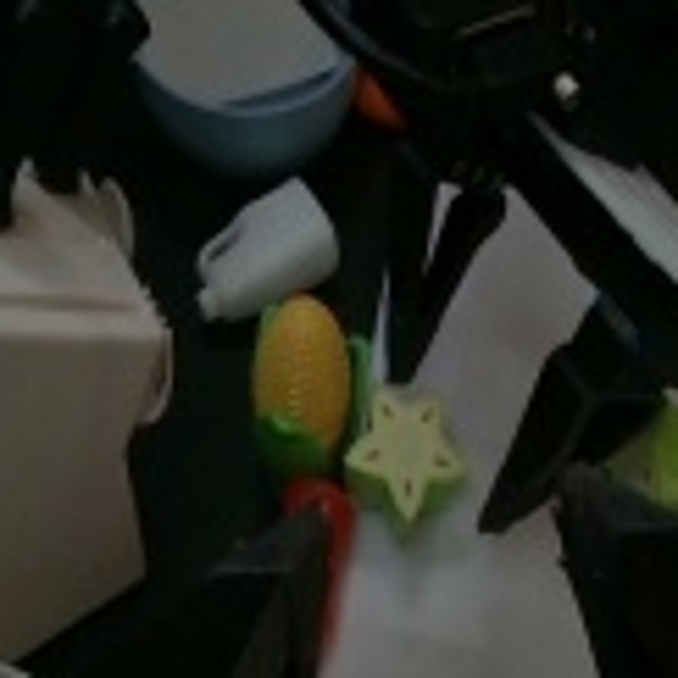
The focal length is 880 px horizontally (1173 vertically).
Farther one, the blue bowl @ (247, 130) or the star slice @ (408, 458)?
The blue bowl

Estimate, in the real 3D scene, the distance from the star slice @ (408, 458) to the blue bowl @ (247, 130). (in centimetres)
Approx. 14.9cm

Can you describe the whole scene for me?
Several toy-like items, including yellow corn with green leaves and a green star-shaped piece, sit among dark gripper parts in a dimly lit space. A pale jug-shaped object and a blue bowl are farther back, and a beige, box-like object stands on the left. Something red is partly hidden near the bottom.

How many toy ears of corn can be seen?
Just one.

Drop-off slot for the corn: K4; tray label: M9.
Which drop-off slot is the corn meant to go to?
The corn is meant to go to slot K4.

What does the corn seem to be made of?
It seems to be made of plastic.

